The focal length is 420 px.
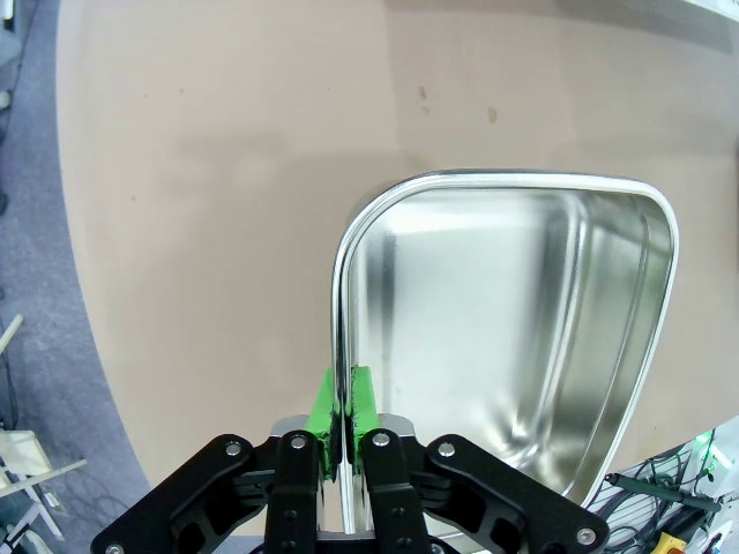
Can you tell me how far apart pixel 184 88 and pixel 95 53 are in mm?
101

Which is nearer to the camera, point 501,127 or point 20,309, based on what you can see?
point 501,127

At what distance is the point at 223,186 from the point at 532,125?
0.835 feet

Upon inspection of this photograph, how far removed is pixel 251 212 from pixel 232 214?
15mm

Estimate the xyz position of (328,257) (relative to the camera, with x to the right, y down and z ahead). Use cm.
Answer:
(-2.6, -2.2, 32.9)

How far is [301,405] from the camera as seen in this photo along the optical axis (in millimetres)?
362

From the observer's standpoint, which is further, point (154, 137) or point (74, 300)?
point (74, 300)

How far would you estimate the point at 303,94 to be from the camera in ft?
0.97

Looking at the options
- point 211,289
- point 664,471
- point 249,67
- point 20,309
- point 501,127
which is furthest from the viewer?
point 20,309

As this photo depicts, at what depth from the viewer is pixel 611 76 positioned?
0.974ft

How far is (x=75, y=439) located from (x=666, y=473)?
2.01 metres

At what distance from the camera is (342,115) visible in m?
0.30

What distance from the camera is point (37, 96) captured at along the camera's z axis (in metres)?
1.06

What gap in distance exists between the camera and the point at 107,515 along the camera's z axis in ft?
5.01

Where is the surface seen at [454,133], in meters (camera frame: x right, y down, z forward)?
(0.073, -0.119, 0.307)

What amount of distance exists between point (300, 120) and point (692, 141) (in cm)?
38.5

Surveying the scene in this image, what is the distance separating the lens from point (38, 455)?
117.4 cm

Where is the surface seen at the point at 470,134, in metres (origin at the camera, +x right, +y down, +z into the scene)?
(0.086, -0.119, 0.308)

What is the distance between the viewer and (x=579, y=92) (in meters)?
0.30

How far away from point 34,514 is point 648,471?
7.786 feet

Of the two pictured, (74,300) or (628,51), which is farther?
(74,300)

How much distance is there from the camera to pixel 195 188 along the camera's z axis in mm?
309

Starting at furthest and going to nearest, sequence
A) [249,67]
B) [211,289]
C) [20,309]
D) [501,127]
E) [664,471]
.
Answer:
[20,309] > [664,471] > [211,289] > [501,127] > [249,67]
